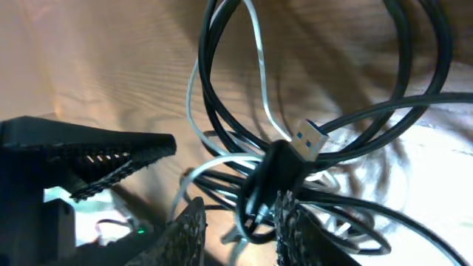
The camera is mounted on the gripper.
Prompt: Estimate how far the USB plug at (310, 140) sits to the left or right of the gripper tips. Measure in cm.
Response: That's 3.1 cm to the right.

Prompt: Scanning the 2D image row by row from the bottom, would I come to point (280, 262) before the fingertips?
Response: Yes.

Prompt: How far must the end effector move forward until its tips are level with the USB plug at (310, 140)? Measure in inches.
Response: It's 0.6 in.

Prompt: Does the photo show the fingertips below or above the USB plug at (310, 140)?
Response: The fingertips appear below the USB plug at (310, 140) in the photo.

